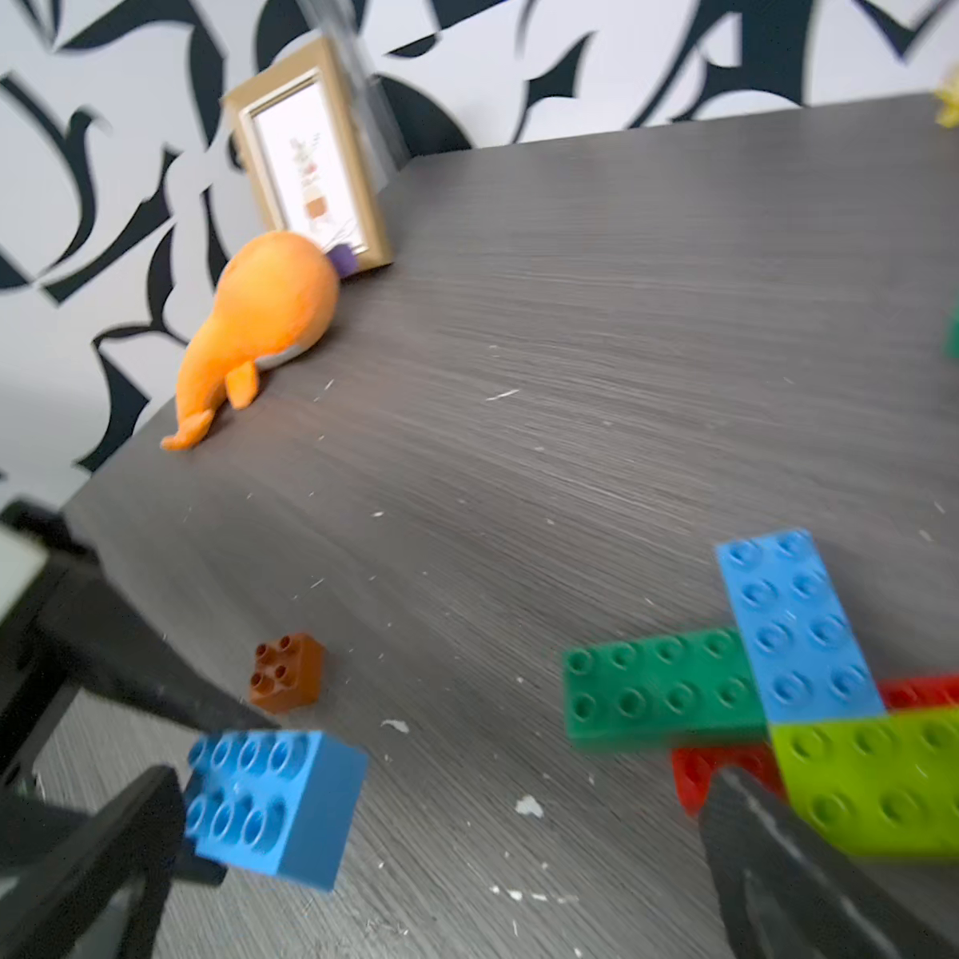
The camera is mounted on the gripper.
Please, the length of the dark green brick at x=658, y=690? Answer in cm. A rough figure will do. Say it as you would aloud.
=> six centimetres
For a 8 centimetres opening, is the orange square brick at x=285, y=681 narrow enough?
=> yep
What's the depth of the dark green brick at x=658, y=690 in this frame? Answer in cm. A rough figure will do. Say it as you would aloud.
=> nineteen centimetres
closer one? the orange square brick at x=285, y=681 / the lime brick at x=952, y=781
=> the lime brick
